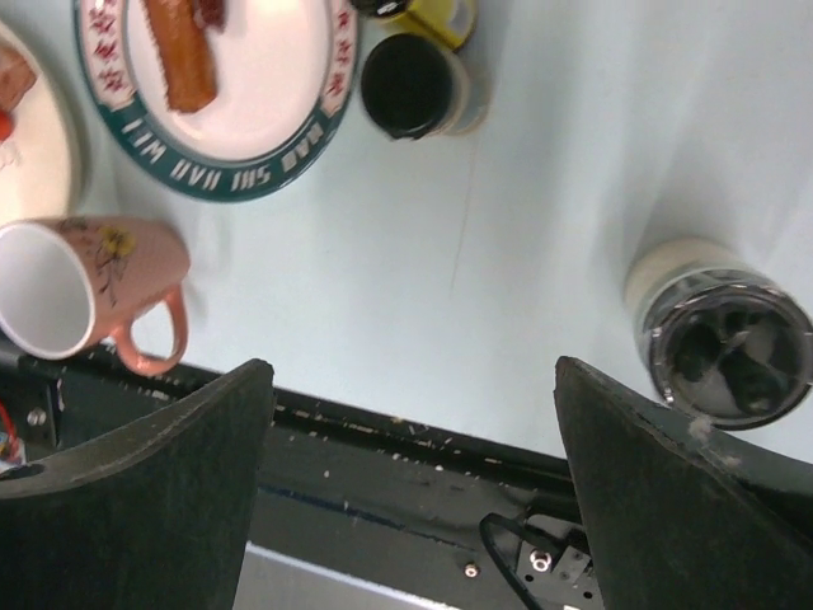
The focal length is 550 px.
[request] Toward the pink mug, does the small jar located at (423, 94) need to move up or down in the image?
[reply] down
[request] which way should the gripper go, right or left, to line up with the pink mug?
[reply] left
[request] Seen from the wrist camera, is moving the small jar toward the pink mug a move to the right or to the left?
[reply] left
